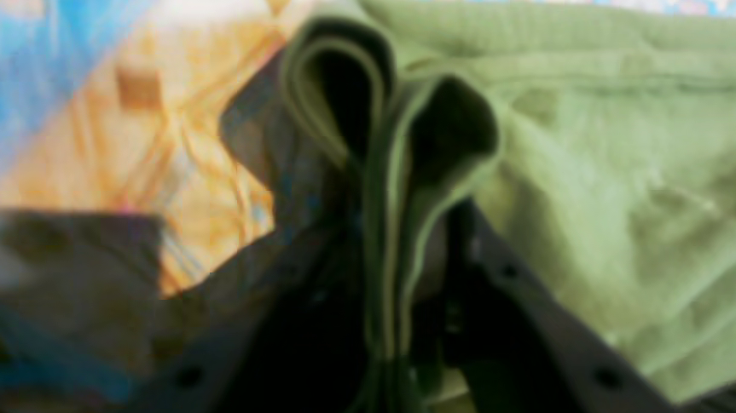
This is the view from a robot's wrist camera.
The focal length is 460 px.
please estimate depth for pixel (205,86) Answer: approx. 3.9 in
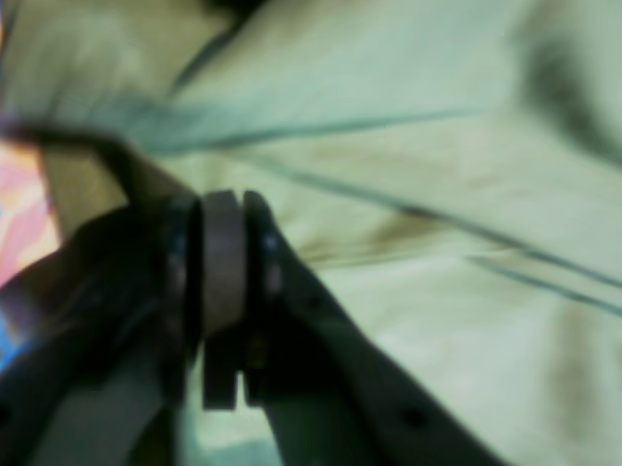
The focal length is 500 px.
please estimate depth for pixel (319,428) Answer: approx. 3.0 in
